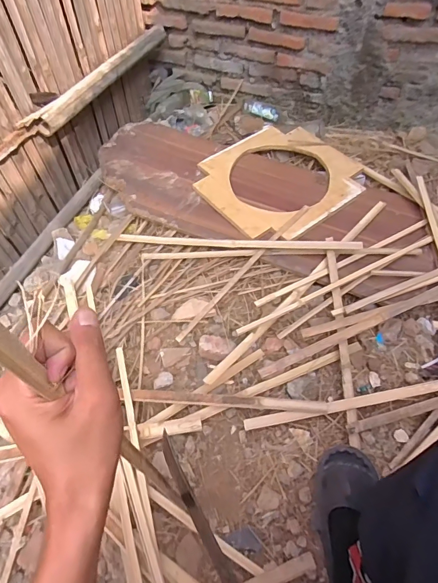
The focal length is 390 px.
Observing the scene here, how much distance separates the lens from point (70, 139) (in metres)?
1.24

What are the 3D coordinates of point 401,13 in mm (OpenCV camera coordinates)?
(568, -869, 1227)

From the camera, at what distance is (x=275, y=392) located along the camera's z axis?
97.8 cm

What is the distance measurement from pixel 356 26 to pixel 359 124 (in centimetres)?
32.8

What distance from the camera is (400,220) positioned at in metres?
1.19

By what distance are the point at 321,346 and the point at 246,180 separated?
601mm

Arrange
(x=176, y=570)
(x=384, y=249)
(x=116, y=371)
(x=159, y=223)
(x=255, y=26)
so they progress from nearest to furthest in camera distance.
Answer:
(x=176, y=570), (x=116, y=371), (x=384, y=249), (x=159, y=223), (x=255, y=26)

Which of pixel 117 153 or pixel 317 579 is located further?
pixel 117 153

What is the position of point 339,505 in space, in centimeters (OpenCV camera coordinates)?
(23.1, 41.0, 75.4)

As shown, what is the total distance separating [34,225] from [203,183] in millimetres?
530

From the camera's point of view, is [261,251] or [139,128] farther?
[139,128]

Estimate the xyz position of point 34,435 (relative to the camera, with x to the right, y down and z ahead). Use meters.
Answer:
(-0.116, 0.090, 0.246)

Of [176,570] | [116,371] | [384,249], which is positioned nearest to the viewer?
[176,570]

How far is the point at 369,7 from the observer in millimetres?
1223

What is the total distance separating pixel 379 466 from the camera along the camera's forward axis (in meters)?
0.87

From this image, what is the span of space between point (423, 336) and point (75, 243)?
3.392ft

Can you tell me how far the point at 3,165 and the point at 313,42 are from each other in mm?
1081

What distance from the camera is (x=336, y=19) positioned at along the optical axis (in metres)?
1.28

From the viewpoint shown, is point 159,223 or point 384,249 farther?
point 159,223

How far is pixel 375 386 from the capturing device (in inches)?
37.91

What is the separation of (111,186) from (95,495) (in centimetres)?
120.1

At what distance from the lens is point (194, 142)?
4.596 ft

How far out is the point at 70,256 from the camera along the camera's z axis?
1184 mm
